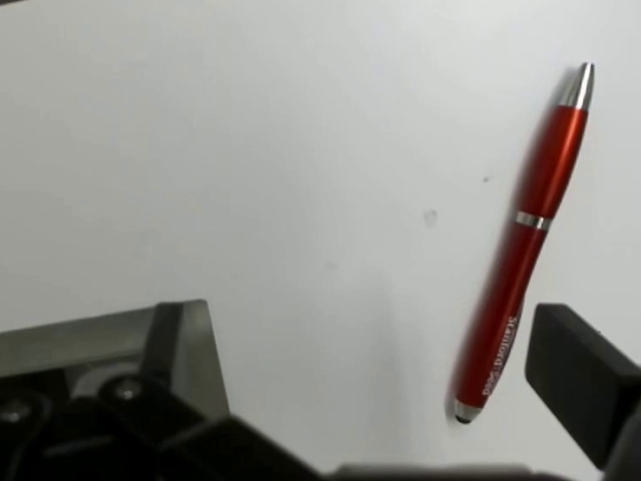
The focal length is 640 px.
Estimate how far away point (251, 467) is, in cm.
8.8
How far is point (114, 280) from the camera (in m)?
0.245
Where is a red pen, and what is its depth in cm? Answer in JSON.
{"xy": [521, 261], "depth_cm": 22.8}
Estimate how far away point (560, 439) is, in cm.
25.7
